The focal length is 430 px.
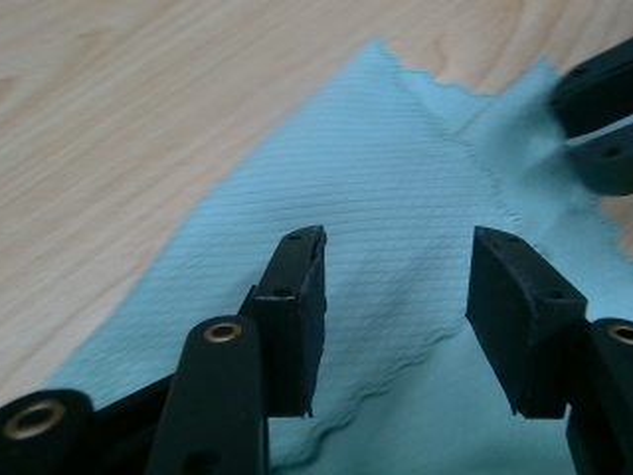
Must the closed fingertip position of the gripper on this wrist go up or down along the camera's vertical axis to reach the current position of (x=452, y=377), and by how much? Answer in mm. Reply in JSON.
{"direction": "down", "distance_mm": 31}

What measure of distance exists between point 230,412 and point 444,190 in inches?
4.06

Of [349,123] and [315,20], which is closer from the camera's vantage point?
[349,123]

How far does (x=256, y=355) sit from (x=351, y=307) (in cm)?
6.2

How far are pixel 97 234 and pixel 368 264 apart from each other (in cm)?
8.6

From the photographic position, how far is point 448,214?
5.26 inches

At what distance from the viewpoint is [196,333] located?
0.241 ft

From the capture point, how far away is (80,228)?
14.3 cm

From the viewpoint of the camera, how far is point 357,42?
169 millimetres

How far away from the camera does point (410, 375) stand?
11.8 centimetres

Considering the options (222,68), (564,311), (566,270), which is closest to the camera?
(564,311)

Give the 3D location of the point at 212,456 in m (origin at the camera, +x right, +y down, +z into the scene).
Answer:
(-0.012, 0.025, 0.051)

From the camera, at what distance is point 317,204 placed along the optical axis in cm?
13.6

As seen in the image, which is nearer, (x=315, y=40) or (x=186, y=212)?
(x=186, y=212)

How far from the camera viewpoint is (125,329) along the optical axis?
129 mm

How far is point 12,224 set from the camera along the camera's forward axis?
0.145 metres

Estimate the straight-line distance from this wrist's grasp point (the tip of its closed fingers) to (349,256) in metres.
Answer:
0.021

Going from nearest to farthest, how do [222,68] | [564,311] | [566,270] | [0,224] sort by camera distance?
[564,311]
[566,270]
[0,224]
[222,68]

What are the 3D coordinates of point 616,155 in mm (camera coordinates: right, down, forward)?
(78, -22, 105)

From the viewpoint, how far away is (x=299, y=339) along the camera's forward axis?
3.01 inches

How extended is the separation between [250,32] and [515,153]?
0.113m

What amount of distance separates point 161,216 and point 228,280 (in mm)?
32

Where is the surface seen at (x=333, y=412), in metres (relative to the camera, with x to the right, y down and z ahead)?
(0.005, 0.047, 0.115)

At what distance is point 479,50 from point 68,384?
18.0 cm

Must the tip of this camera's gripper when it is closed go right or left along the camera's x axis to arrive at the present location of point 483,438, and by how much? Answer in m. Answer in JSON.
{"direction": "right", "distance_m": 0.024}

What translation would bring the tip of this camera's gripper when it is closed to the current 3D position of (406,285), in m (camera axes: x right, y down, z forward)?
(0.007, 0.007, 0.016)
